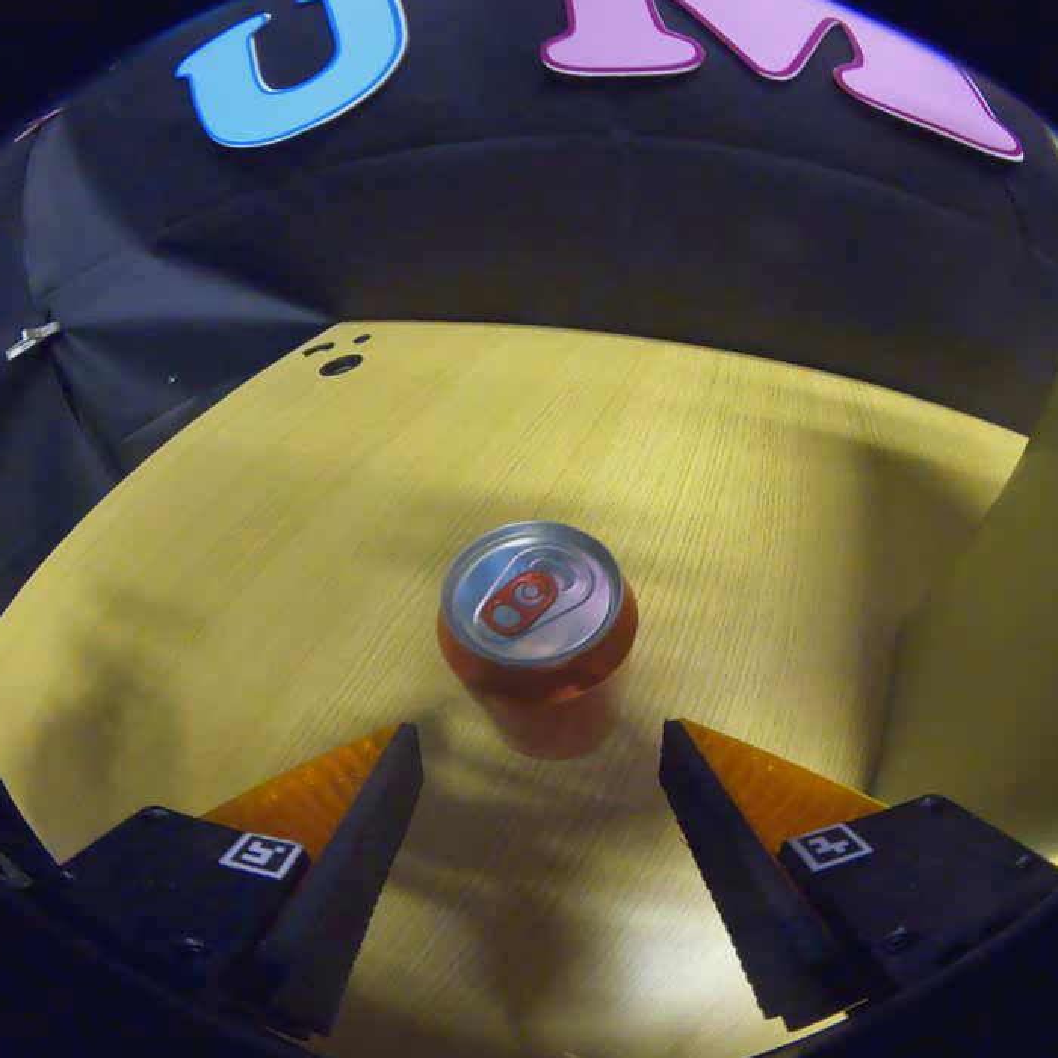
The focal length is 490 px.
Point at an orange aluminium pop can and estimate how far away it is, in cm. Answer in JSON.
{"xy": [535, 605], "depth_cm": 13.2}
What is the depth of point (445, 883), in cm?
15.8
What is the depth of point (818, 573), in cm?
25.2
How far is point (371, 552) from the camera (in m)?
0.30
